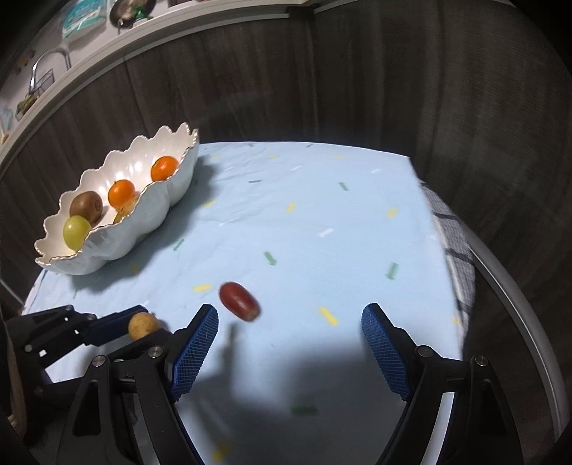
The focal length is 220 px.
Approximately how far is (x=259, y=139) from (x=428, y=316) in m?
0.563

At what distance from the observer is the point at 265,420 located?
0.096 meters

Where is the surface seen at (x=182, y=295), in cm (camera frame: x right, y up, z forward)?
(-8.6, -4.0, 16.2)

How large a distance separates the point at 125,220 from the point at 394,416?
241 mm

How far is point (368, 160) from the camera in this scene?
258 mm

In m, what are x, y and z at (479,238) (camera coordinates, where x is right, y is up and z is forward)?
(0.251, 0.012, 0.211)

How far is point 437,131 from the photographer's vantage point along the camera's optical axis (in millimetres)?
216

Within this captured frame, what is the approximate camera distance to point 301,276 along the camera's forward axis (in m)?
0.161

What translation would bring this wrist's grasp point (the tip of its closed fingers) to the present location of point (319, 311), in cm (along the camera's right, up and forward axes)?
(1.9, -0.6, 1.1)

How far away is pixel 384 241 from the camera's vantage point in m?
0.169

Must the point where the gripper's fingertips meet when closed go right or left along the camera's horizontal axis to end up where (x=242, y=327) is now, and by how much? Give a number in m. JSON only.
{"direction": "left", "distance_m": 0.032}

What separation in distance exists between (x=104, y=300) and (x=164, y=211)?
4.56 inches

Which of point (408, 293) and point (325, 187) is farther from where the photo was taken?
point (325, 187)

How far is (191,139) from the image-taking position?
0.246 m

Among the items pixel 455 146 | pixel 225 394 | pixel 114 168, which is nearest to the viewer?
pixel 225 394

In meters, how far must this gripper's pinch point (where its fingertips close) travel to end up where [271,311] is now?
0.022

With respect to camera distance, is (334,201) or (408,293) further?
(334,201)

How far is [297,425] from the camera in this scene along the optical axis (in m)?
0.092

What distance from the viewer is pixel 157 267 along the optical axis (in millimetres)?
185

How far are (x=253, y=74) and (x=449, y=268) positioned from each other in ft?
1.797

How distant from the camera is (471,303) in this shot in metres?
0.129

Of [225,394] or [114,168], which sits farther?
[114,168]

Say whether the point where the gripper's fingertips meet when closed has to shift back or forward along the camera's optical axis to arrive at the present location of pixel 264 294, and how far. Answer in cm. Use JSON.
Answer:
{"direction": "forward", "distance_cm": 2.6}

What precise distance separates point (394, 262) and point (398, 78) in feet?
0.940

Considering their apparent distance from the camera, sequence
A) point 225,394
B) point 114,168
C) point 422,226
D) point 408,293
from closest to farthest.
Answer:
point 225,394 < point 408,293 < point 422,226 < point 114,168

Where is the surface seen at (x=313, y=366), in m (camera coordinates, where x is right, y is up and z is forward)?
(0.014, -0.070, 0.116)

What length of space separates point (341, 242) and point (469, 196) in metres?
0.201
